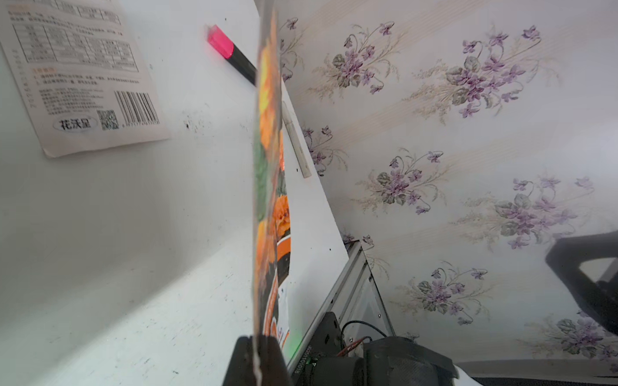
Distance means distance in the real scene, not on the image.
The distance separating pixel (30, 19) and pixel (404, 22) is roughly 536 mm.
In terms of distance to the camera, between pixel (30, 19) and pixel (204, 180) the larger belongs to pixel (204, 180).
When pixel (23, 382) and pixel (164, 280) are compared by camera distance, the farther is pixel (164, 280).
